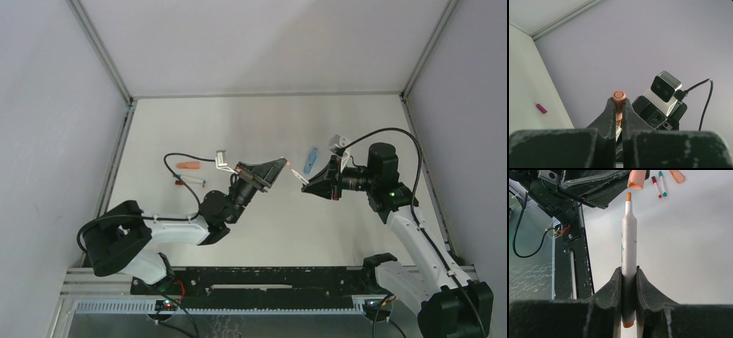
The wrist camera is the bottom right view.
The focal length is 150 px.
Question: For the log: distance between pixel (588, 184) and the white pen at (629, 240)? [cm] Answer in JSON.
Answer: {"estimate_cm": 6.7}

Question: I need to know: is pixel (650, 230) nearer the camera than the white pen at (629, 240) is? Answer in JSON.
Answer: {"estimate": false}

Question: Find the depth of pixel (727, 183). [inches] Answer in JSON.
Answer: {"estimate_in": 16.1}

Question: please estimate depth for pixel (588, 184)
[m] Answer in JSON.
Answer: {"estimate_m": 0.138}

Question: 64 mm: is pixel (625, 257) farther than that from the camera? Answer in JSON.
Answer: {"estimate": true}

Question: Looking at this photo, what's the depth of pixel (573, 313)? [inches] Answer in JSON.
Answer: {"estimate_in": 1.3}

